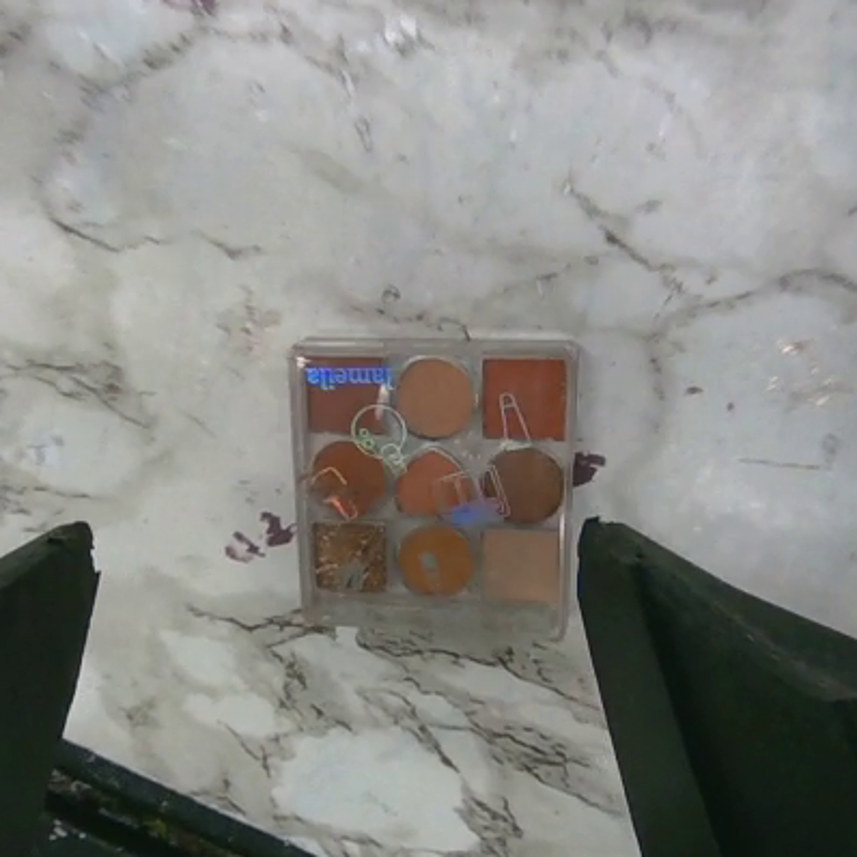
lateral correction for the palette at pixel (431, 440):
right
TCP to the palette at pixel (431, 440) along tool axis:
0.043 m
